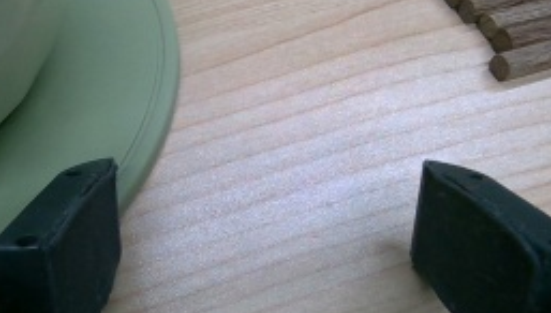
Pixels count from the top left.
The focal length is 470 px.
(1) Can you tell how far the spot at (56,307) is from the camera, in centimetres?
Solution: Looks like 6.2 cm.
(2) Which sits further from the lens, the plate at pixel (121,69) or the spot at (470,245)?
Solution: It's the plate at pixel (121,69).
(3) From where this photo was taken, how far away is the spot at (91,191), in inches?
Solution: Depth: 3.0 in.
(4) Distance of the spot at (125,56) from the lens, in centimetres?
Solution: It's roughly 12.5 cm from the lens.
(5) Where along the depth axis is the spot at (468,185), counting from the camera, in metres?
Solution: Looks like 0.083 m.
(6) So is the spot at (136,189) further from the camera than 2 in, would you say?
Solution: Yes
